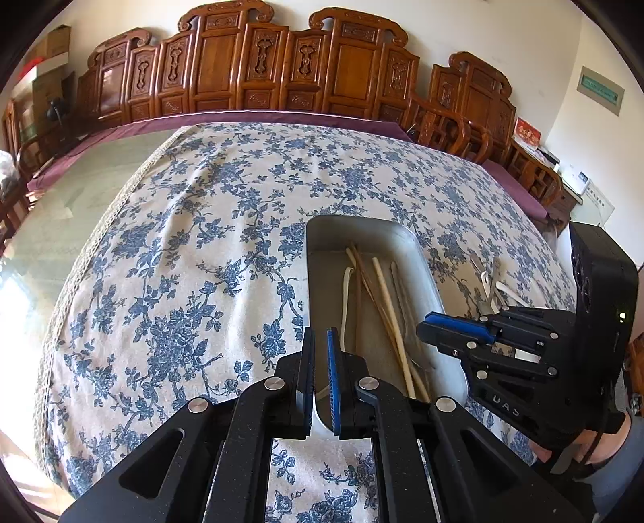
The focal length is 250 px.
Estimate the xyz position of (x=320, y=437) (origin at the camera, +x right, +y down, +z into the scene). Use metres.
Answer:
(-0.001, 0.130, 0.165)

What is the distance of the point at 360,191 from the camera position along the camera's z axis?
15.32 inches

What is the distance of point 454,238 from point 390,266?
158 millimetres

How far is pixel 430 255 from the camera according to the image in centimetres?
32.3

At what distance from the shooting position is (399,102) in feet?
3.425

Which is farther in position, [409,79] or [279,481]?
[409,79]

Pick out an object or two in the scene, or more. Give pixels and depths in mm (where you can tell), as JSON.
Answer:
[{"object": "blue floral tablecloth", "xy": [201, 241], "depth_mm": 274}, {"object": "glass-topped table", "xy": [81, 193]}, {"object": "metal tray", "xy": [426, 281], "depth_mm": 229}]

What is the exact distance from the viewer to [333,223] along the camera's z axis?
10.20 inches

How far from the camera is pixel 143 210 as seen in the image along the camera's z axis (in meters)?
0.295

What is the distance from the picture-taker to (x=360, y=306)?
25.0cm

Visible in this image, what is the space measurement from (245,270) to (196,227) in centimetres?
10.5

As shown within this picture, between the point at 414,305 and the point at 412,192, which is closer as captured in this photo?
the point at 414,305

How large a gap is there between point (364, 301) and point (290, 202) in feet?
0.600

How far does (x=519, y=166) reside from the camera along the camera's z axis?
1085 millimetres

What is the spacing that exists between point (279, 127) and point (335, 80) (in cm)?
74.5

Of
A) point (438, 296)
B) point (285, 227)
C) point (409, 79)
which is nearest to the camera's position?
point (438, 296)

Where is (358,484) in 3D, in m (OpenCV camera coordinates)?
(0.029, 0.166, 0.141)

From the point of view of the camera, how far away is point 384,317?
0.795 ft
